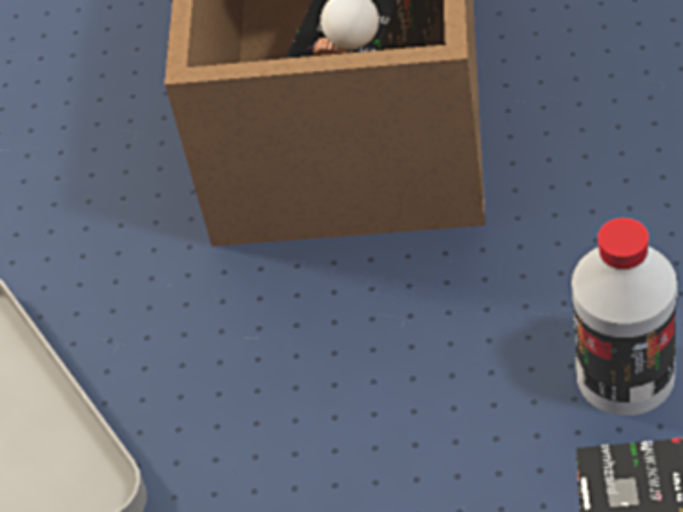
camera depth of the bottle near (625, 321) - 1.1 meters
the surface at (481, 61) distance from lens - 1.4 meters
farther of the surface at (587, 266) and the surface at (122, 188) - The surface at (122, 188)
